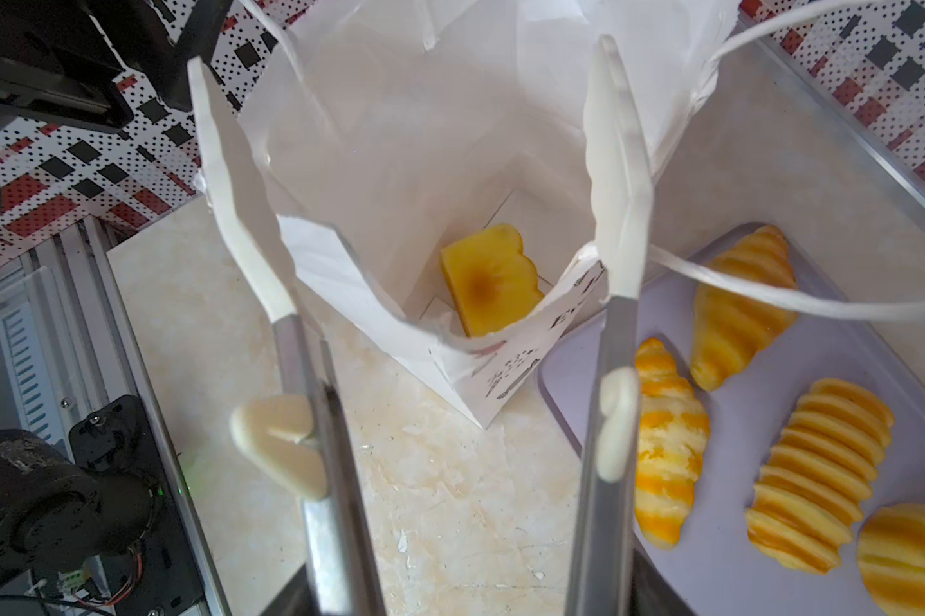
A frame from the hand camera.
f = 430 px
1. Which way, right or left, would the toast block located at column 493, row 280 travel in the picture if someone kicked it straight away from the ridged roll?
Left.
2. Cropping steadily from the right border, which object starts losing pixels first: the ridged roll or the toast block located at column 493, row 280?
The ridged roll.
